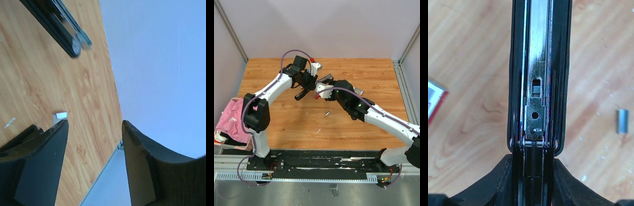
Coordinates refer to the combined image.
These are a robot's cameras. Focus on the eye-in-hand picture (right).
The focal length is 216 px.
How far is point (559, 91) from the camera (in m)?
0.118
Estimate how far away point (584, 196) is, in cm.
8.0
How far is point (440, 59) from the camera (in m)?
0.252
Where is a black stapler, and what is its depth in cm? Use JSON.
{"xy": [538, 72], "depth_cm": 11.6}
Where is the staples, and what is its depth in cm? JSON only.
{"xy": [622, 120], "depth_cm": 28.3}
